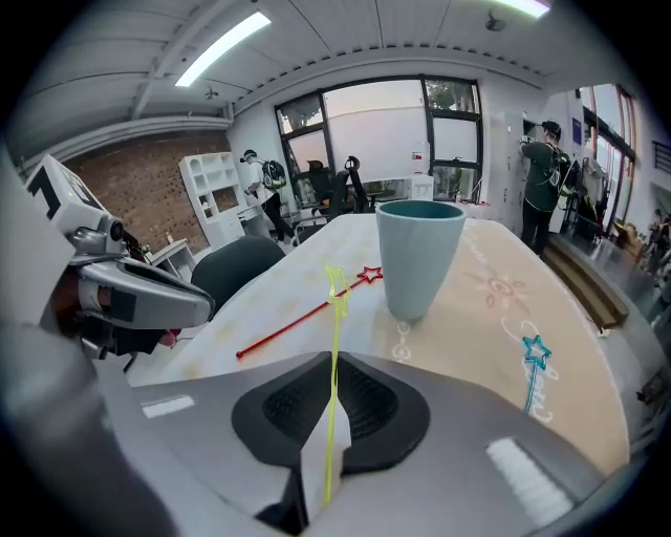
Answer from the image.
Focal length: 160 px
**I'd like to know how much farther point [402, 151] is than point [285, 287] from where the camera is. (in m) Round it.**
1.9

